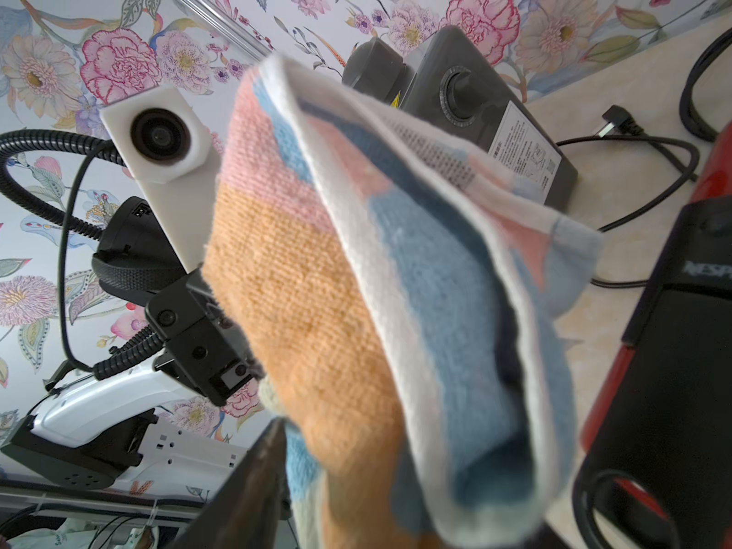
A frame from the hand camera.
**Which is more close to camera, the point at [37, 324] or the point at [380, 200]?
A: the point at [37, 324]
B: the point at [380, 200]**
B: the point at [380, 200]

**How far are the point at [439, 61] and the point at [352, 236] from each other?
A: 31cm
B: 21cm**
A: 31cm

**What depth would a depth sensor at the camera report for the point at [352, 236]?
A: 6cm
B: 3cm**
A: 6cm

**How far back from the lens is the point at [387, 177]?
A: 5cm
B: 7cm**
B: 7cm

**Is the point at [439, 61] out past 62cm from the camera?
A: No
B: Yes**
A: No

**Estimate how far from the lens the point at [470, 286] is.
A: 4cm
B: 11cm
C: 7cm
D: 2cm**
C: 7cm

